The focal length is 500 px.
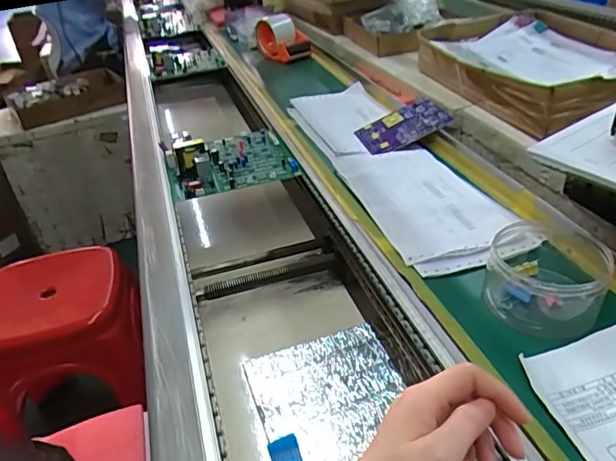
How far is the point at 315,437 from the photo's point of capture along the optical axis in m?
0.483

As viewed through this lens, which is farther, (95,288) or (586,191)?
(95,288)

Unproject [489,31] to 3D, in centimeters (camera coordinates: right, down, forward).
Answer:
(32.4, -35.4, 89.1)

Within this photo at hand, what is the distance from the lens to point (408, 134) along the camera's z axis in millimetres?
726

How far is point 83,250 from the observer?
3.748 feet

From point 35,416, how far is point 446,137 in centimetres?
131.5

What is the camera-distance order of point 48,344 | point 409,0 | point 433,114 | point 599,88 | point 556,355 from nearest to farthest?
1. point 556,355
2. point 599,88
3. point 433,114
4. point 48,344
5. point 409,0

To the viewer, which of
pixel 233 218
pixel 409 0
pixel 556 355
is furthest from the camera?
pixel 409 0

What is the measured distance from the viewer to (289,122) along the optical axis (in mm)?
850

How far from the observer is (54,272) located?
1.093 meters

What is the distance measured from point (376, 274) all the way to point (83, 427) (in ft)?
1.620

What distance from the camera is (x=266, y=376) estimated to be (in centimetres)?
54.1

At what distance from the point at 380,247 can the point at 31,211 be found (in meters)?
1.702

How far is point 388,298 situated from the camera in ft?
1.613

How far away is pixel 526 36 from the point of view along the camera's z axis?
83.3 centimetres

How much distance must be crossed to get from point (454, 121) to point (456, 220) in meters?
0.265

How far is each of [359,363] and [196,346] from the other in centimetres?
18.8

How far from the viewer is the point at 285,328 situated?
0.616 m

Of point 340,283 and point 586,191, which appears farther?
point 340,283

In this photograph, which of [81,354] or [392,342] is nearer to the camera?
[392,342]

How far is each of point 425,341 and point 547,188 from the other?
318 millimetres

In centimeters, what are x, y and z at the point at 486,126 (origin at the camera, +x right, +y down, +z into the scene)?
(26.0, -15.1, 72.8)

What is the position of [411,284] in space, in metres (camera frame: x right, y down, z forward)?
(0.099, 0.052, 0.480)
